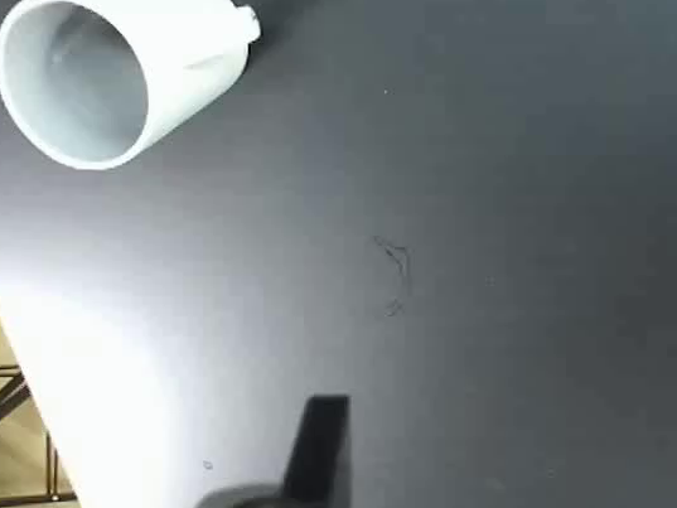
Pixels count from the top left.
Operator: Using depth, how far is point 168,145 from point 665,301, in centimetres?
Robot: 33.0
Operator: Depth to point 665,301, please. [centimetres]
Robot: 54.4
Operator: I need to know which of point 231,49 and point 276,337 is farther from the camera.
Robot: point 276,337
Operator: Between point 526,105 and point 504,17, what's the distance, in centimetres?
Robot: 5.0
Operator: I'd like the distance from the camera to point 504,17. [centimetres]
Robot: 51.6
